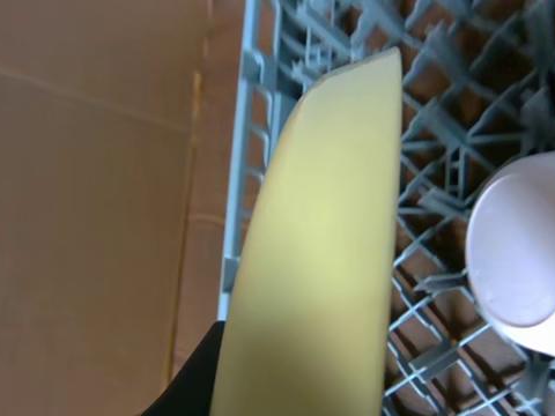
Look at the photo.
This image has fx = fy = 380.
Query: How far from the camera would you say the round yellow plate at (327, 232) is?
A. 7.0 cm
B. 3.2 cm
C. 4.7 cm
Result: A
Query: Which of the surface at (43, 23) and the surface at (541, 286) is the camera farther from?
A. the surface at (43, 23)
B. the surface at (541, 286)
Result: A
Query: Depth-wise, the surface at (217, 138) or the surface at (431, 362): which comes first?
A. the surface at (431, 362)
B. the surface at (217, 138)
Result: A
Query: Which is at less depth: the surface at (198, 334) or the surface at (21, 243)?
A. the surface at (21, 243)
B. the surface at (198, 334)
Result: A
Query: the depth at the surface at (283, 23)?
A. 77.9 cm
B. 37.0 cm
Result: B
